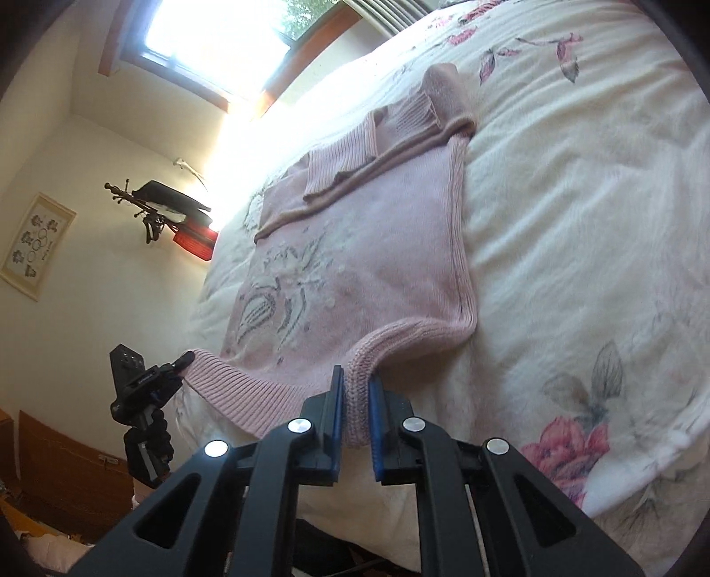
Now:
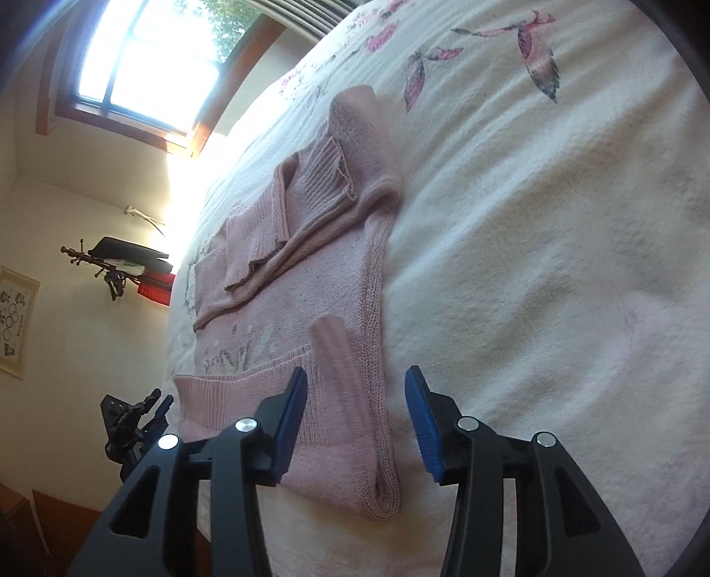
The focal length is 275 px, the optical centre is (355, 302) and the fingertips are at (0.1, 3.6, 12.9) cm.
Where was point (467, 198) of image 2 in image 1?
[518, 123]
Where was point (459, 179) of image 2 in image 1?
[514, 115]
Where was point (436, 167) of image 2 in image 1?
[499, 113]
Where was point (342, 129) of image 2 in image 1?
[434, 87]
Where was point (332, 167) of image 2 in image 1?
[423, 110]
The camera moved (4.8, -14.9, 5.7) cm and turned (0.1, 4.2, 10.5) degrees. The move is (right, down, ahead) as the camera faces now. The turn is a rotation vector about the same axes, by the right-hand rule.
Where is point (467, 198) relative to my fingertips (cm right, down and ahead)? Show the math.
Match in image 1: (518, 123)
Lens distortion: too large to triangulate
Estimated depth ≈ 16.0 cm
Right of the camera ≈ 7.3 cm
Down from the camera ≈ -6.8 cm
Offset = (right, down, depth) - fingertips = (7.3, -6.8, 16.0) - (0.1, 3.6, 12.9) = (7.2, -10.4, 3.1) cm
Between the fingers? no
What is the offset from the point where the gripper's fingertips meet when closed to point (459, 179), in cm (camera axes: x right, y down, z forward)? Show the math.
Match in image 1: (514, 115)
Lens distortion: too large to triangulate
Estimated depth ≈ 16.6 cm
Right of the camera ≈ 7.1 cm
Down from the camera ≈ -8.4 cm
Offset = (right, down, depth) - fingertips = (7.1, -8.4, 16.6) - (0.1, 3.6, 12.9) = (7.0, -12.0, 3.7) cm
Between the fingers? no
